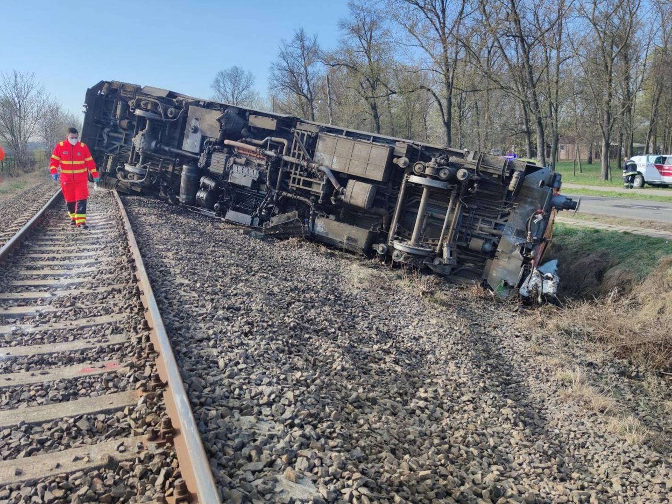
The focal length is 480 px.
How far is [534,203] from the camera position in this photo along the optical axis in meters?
8.12

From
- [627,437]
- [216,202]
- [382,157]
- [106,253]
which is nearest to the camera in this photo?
[627,437]

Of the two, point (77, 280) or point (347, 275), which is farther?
point (347, 275)

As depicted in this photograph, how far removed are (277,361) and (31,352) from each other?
1.99 metres

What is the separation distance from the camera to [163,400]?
10.3 ft

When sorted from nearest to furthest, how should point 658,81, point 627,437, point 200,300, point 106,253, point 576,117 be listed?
point 627,437 → point 200,300 → point 106,253 → point 658,81 → point 576,117

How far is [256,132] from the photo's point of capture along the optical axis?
11273 mm

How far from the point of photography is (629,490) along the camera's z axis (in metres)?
3.38

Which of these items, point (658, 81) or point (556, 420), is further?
point (658, 81)

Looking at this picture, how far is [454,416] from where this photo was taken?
3924mm

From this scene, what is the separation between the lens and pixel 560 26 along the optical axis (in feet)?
59.9

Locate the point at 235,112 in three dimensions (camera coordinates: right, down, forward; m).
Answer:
(-2.35, -3.24, 11.14)

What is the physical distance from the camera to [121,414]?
3.04m

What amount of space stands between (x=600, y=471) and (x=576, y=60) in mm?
28388

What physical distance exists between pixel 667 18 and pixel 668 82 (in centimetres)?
535

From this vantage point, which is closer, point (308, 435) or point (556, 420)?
point (308, 435)

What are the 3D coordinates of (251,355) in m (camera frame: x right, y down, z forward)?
(-0.70, 0.86, 3.99)

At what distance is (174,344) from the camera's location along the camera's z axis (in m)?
4.00

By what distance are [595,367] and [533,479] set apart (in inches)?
105

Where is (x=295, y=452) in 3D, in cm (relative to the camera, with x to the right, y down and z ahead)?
(-24, 118, 283)

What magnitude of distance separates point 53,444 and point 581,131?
49.9m

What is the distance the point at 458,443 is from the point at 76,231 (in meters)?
8.01

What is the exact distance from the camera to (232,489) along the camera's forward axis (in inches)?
96.1
